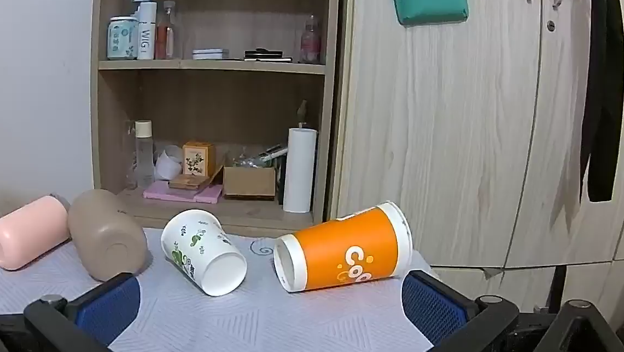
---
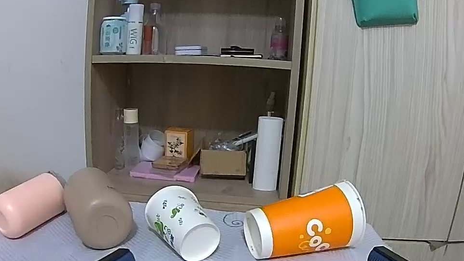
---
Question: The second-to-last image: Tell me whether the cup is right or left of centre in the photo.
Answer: left

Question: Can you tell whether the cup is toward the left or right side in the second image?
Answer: right

